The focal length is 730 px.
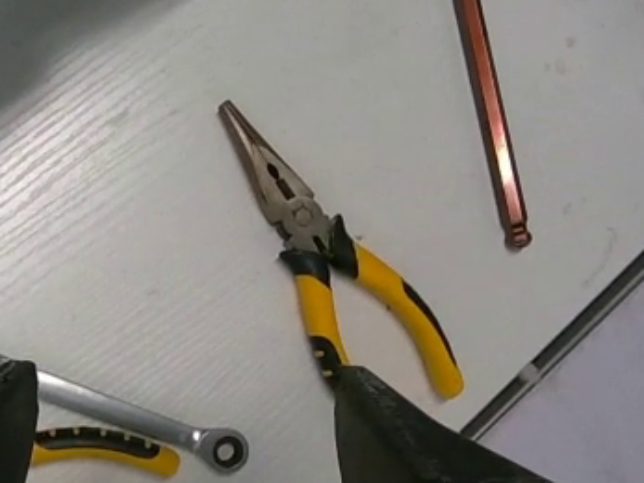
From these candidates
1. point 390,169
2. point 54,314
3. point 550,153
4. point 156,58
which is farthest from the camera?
point 550,153

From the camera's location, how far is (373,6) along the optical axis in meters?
0.361

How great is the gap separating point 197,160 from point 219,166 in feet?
0.033

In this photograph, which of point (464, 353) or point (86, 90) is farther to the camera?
point (464, 353)

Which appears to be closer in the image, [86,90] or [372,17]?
[86,90]

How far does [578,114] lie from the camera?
0.396 metres

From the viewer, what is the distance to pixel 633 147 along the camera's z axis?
40.6 cm

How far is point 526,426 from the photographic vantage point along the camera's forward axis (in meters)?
0.358

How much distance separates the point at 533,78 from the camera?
0.389 m

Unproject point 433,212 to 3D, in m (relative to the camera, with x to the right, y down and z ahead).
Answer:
(0.051, -0.013, 0.358)

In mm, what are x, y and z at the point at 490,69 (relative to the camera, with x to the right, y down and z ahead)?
(79, -82, 372)

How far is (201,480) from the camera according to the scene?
11.81 inches

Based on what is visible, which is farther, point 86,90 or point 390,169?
point 390,169

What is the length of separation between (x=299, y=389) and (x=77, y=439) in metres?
0.100

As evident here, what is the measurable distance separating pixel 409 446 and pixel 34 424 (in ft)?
0.268

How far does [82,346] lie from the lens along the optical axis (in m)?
0.289

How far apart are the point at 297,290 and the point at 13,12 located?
6.67 inches

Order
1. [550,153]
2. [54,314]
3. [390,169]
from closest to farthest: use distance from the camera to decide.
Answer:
[54,314], [390,169], [550,153]

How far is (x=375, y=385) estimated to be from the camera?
12.9cm

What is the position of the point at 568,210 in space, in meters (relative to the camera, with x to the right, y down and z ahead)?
(0.121, -0.014, 0.387)

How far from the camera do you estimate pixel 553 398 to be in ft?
1.201

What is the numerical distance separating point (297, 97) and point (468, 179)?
92 millimetres

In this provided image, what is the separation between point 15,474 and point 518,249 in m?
0.292
